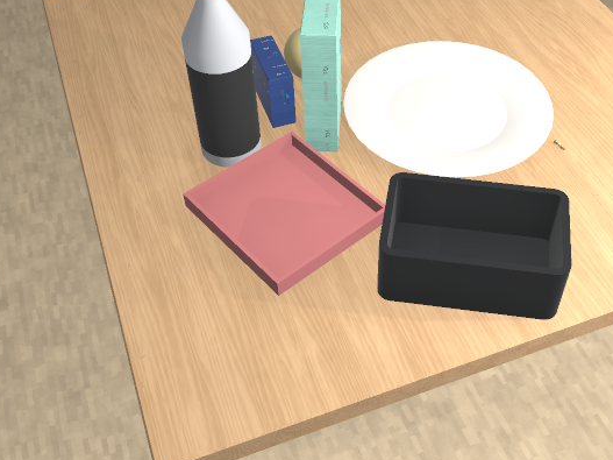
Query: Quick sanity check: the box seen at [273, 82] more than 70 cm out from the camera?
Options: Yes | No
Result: Yes
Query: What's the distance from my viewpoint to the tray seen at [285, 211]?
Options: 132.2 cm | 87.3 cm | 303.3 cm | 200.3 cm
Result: 87.3 cm
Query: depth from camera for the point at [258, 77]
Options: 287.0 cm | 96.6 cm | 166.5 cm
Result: 96.6 cm
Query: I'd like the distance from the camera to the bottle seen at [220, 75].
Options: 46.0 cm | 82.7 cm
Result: 82.7 cm
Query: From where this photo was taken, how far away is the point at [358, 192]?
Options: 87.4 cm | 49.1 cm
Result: 87.4 cm
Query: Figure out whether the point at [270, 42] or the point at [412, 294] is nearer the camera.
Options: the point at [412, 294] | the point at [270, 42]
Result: the point at [412, 294]
